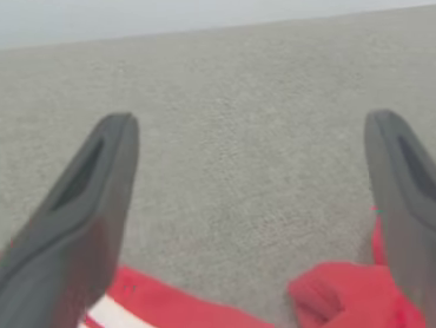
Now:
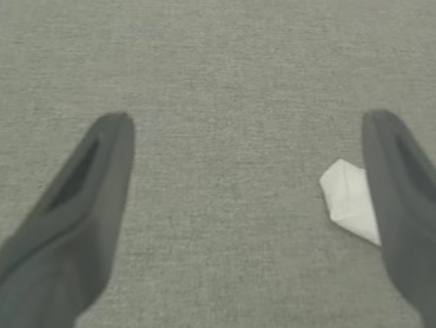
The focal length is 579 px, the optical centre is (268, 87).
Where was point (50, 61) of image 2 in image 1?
out of view
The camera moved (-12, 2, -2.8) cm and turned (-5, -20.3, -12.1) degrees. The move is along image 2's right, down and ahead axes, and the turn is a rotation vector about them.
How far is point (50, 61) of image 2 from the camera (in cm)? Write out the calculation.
Same point in image 1: out of view, so can't triangulate
Depth by eye: about 30.8 cm
